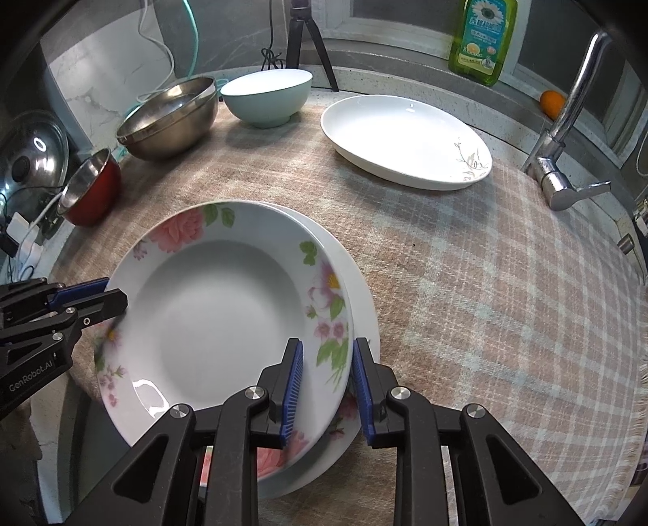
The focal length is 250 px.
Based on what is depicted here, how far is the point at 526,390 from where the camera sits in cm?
13.2

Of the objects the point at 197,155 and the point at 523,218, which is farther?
the point at 197,155

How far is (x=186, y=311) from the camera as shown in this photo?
153 millimetres

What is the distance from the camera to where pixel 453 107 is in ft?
1.007

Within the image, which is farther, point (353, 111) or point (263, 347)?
point (353, 111)

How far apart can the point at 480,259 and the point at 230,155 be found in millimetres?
264

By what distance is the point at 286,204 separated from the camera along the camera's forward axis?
20.1 cm

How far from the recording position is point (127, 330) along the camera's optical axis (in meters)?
0.134

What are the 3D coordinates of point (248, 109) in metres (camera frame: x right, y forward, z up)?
(-0.083, 0.215, 0.187)

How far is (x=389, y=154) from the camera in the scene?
0.226 metres

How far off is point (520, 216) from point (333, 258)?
0.685 feet

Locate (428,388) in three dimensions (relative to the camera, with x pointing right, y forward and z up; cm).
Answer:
(6.6, 14.1, -6.9)

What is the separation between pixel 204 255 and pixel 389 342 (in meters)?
0.138

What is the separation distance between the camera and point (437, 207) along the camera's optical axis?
19.6 cm

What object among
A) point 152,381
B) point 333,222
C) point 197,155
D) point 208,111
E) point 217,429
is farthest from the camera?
point 197,155

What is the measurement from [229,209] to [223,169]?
0.102 m

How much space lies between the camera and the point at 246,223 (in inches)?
6.13

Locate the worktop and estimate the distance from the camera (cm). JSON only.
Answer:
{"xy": [405, 87], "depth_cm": 31.4}
